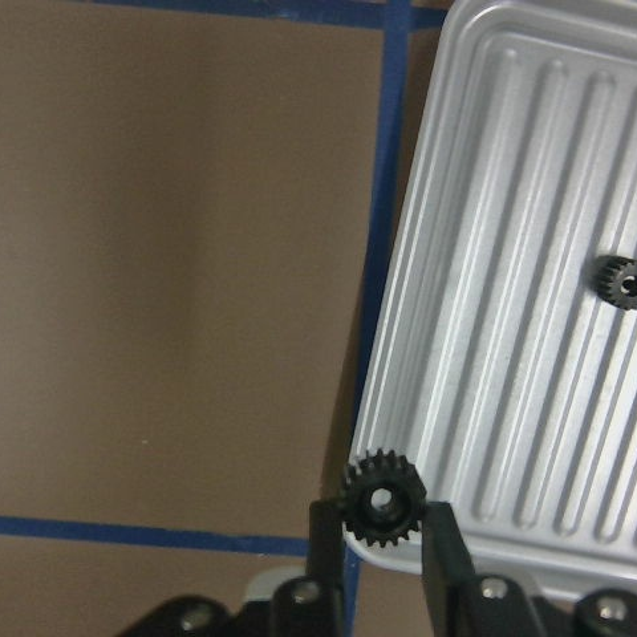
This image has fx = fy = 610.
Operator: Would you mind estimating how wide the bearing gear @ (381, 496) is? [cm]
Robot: 2.2 centimeters
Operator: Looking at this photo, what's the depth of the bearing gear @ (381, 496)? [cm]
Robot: 16.0 centimeters
